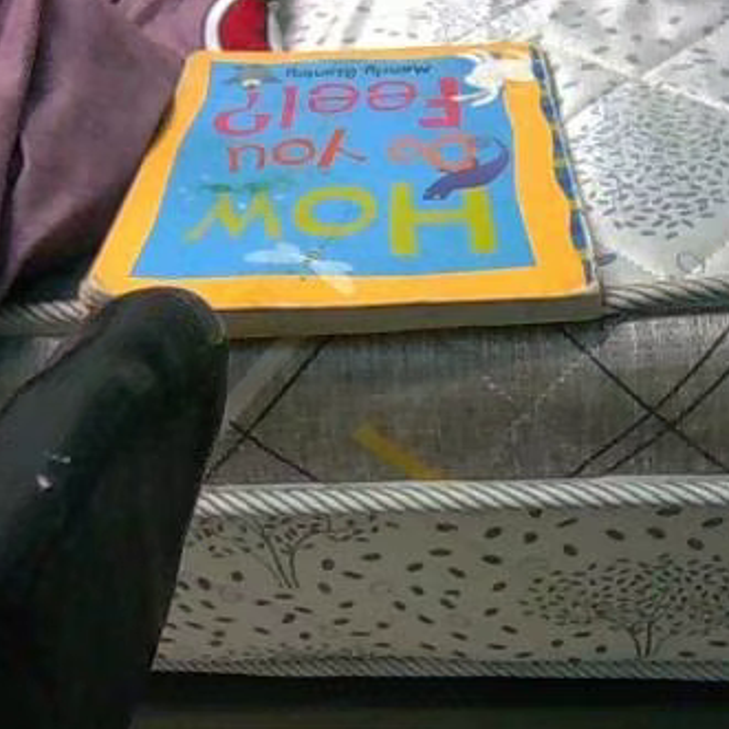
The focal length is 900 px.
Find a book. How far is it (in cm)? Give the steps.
Pixel: (349, 190)
Endpoints: (125, 198), (572, 184)
Apparent span = √((572 − 125)² + (198 − 184)²) = 447 px
Physical span ≈ 16.3 cm
Depth = focal length × physical span / apparent span = 900 × 16.3 / 447 = 32.8 cm
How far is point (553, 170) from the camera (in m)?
0.336
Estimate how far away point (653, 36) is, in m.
0.421
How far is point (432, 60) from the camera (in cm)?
40.8
